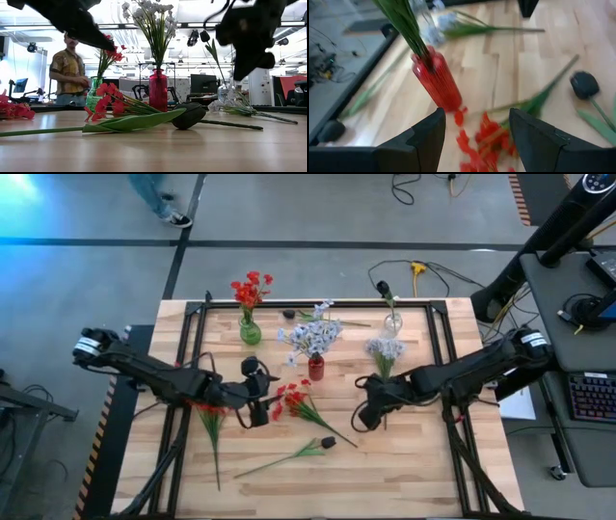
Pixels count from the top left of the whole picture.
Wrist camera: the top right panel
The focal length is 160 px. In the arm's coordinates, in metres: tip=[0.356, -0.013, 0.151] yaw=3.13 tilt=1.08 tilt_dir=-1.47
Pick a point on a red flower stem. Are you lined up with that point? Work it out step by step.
Red flower stem: at (485, 140)
Spot straight below the gripper: (491, 164)
Gap right in the image: about -0.005 m
Gap up in the image: about 0.031 m
Image right, in the arm's axes = (cos(yaw), sin(yaw)) = (cos(3.13), sin(3.13)) = (-1.000, 0.012)
Image up, in the arm's axes = (-sin(yaw), cos(yaw)) = (-0.012, -1.000)
Move = gap right * image right + gap up * image up = -0.005 * (-1.000, 0.012) + 0.031 * (-0.012, -1.000) = (0.005, -0.031) m
Target = tip + move = (0.356, -0.013) + (0.005, -0.031) = (0.361, -0.044) m
Length of the move = sqrt(0.005^2 + (-0.031)^2) = 0.031 m
Lined up (within 0.02 m)? 0.031 >= 0.02, so no
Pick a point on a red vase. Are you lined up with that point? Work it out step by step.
Red vase: at (436, 82)
Spot straight below the gripper: (491, 164)
Gap right in the image: about -0.066 m
Gap up in the image: about 0.105 m
Image right, in the arm's axes = (cos(yaw), sin(yaw)) = (cos(3.13), sin(3.13)) = (-1.000, 0.012)
Image up, in the arm's axes = (-sin(yaw), cos(yaw)) = (-0.012, -1.000)
Move = gap right * image right + gap up * image up = -0.066 * (-1.000, 0.012) + 0.105 * (-0.012, -1.000) = (0.065, -0.106) m
Target = tip + move = (0.356, -0.013) + (0.065, -0.106) = (0.421, -0.119) m
Length of the move = sqrt(0.065^2 + (-0.106)^2) = 0.124 m
Lined up (within 0.02 m)? 0.124 >= 0.02, so no
